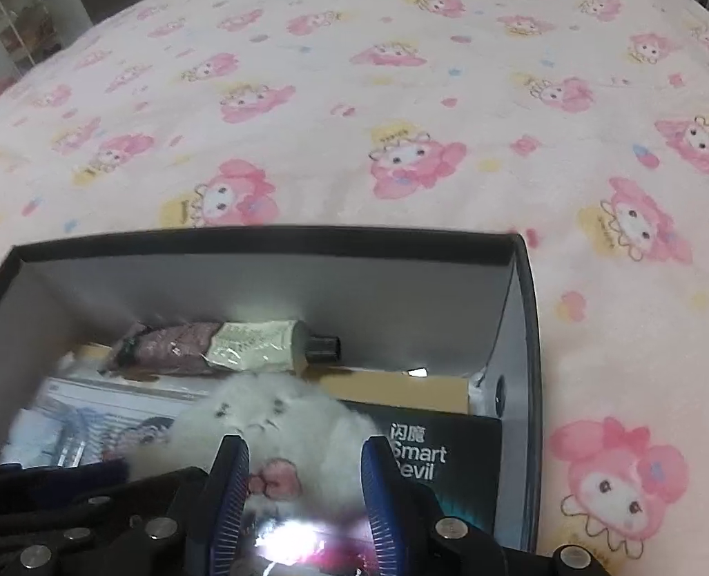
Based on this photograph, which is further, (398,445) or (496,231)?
(496,231)

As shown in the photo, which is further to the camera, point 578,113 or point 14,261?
point 578,113

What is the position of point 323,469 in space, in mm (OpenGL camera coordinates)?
(-10, -63, -139)

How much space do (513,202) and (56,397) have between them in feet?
1.107

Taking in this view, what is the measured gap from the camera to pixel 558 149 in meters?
0.322

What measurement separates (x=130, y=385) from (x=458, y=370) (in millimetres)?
188

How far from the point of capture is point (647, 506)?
0.159 m

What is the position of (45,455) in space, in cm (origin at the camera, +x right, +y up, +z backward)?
(-17.4, -9.2, -18.2)

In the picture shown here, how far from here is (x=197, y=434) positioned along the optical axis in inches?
6.07

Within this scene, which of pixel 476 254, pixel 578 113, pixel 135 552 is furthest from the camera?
pixel 578 113

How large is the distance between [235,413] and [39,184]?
1.572ft

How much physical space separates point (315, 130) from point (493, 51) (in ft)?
0.876

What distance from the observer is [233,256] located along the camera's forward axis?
0.642 feet

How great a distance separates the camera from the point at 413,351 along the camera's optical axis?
223mm

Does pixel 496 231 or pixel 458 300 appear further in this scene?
pixel 496 231

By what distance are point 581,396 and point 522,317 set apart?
9.3 centimetres

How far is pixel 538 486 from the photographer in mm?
104

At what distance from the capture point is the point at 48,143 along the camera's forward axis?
1.611 ft

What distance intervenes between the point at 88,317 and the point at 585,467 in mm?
327

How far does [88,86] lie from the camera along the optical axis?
23.11 inches

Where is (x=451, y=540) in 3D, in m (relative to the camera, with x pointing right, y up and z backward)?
(0.020, -0.048, -0.071)

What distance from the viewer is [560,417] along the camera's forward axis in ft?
0.654

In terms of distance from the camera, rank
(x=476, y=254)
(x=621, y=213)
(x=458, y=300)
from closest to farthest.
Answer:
1. (x=476, y=254)
2. (x=458, y=300)
3. (x=621, y=213)
